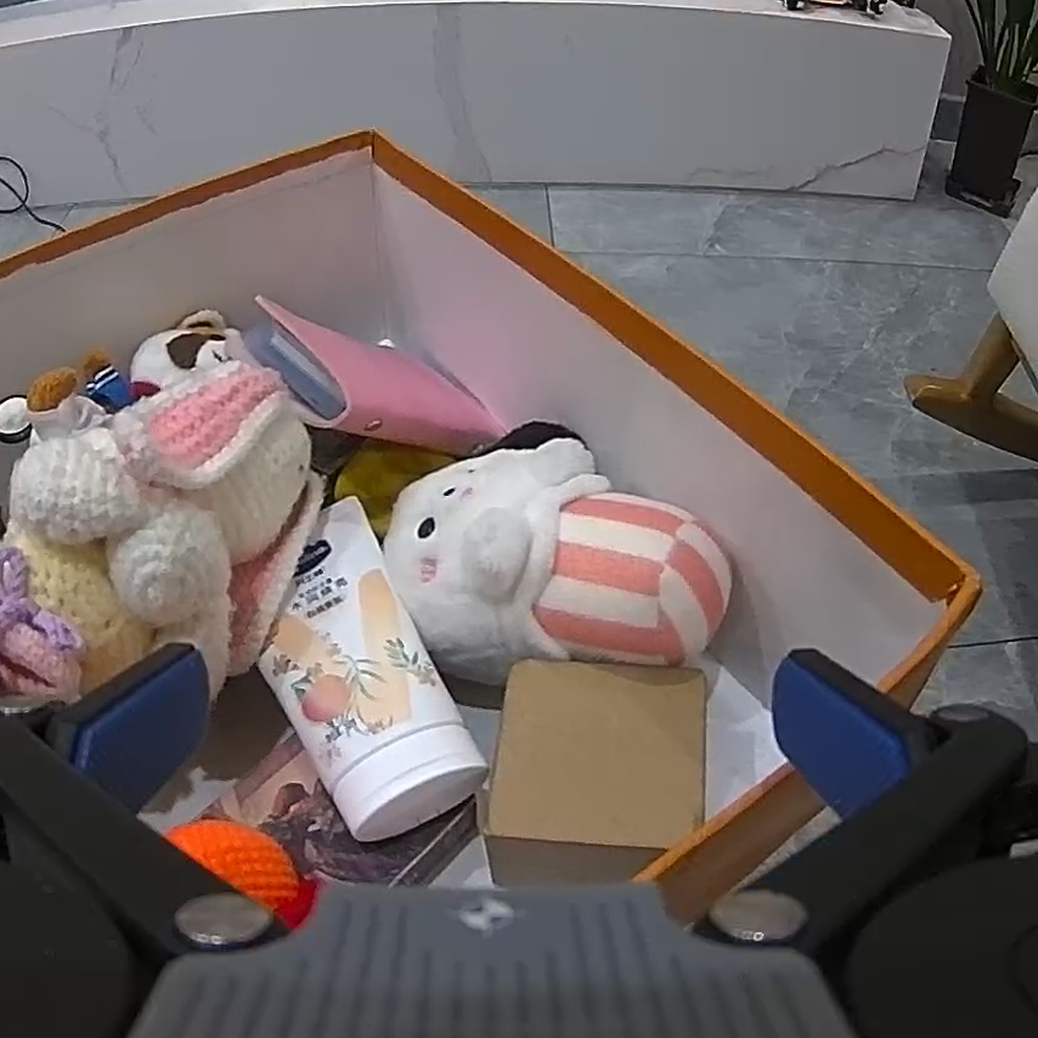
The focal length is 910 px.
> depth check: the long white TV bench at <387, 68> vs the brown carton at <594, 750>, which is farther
the long white TV bench
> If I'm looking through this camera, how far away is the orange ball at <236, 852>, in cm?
about 20.6 centimetres
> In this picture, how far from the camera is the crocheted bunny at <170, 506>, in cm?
about 23.4 centimetres
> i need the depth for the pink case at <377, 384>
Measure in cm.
about 32.3 centimetres
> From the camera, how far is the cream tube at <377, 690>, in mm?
about 247 millimetres
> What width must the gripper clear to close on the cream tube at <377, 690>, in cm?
about 4.6 centimetres
